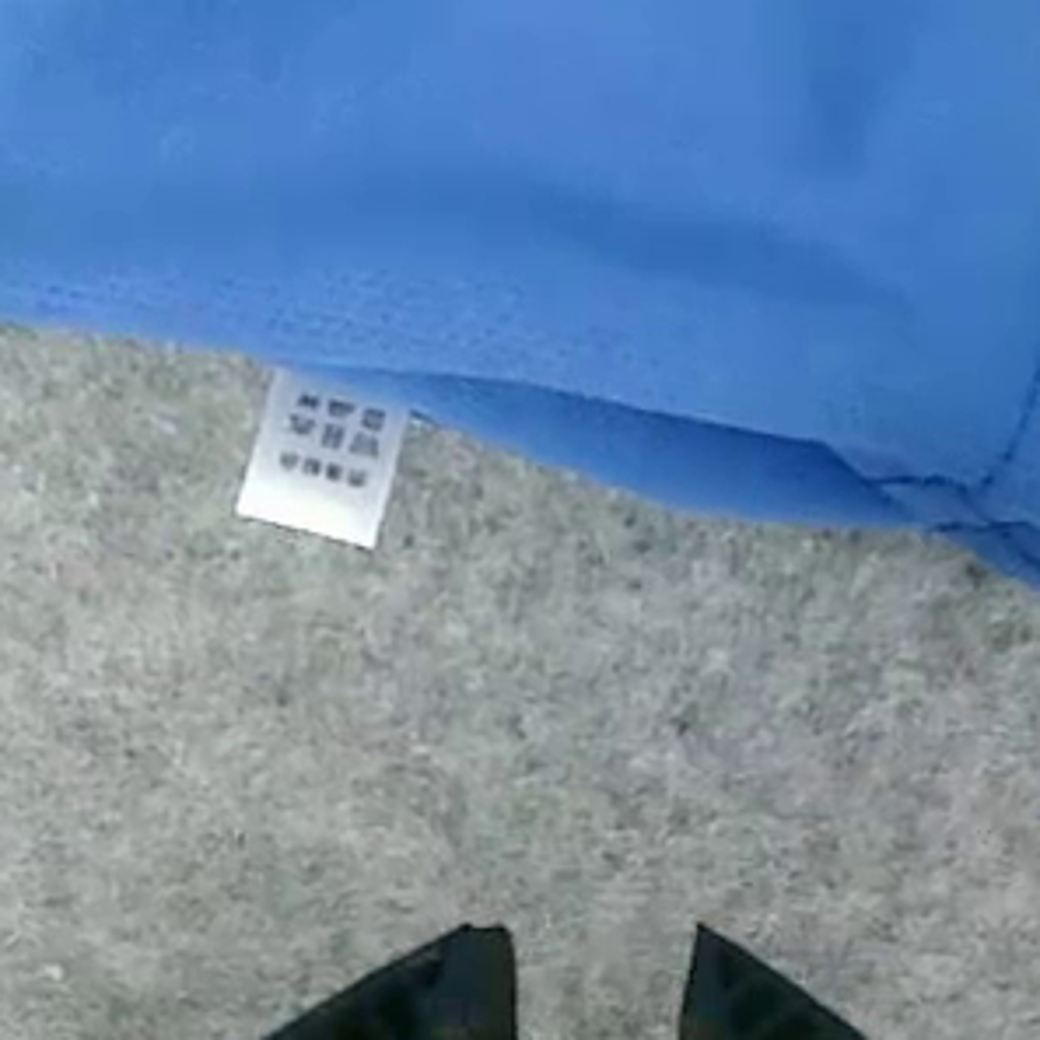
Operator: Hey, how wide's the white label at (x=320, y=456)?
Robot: 13 millimetres wide.
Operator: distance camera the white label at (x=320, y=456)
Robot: The camera is 149 millimetres from the white label at (x=320, y=456).
